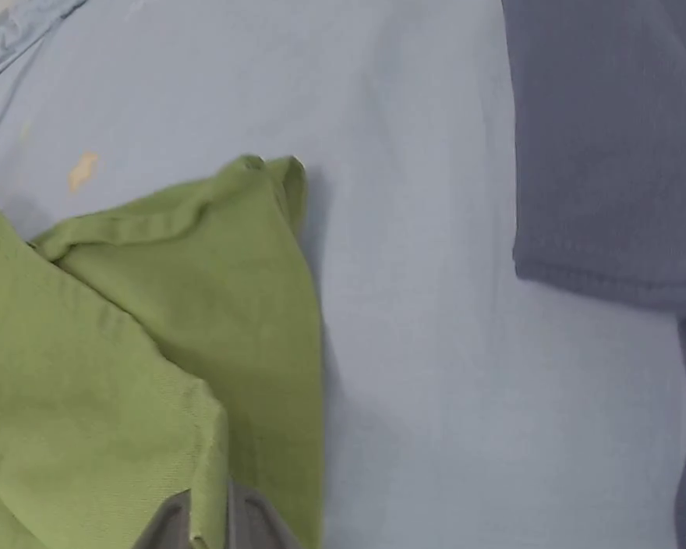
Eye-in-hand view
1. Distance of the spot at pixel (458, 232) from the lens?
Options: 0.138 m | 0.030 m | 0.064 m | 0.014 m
0.138 m
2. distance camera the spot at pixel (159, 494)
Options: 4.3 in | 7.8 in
4.3 in
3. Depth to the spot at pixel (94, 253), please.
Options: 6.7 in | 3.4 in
6.7 in
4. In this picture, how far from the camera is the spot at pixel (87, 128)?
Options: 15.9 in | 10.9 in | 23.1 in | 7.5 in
10.9 in
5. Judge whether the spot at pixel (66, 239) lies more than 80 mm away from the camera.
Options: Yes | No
Yes
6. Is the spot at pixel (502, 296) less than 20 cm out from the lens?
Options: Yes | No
Yes
